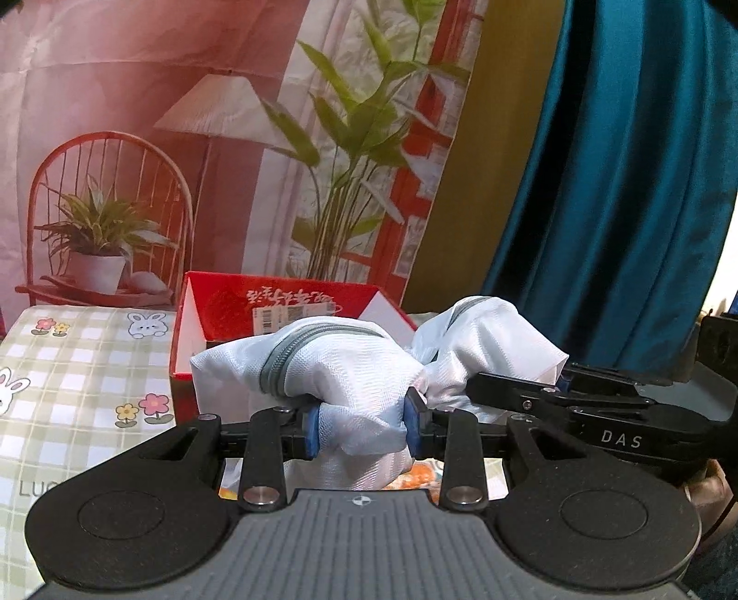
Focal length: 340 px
- Depth ordering question: the spot at pixel (468, 351) in front of the spot at pixel (305, 44) relative to the camera?
- yes
- What distance is the spot at pixel (124, 160) from the camera at?
- approximately 0.48 m
- What's the as-the-crow-flies distance from the spot at pixel (124, 160) to the spot at pixel (366, 228)?
- approximately 0.52 m
- For this image, determine the depth of the spot at pixel (366, 228).
- approximately 0.71 m
- Of the two, the spot at pixel (482, 373) and the spot at pixel (467, 321), which is closest to the camera?
- the spot at pixel (482, 373)
- How far back from the lens is the spot at pixel (405, 384)?
- approximately 0.14 m
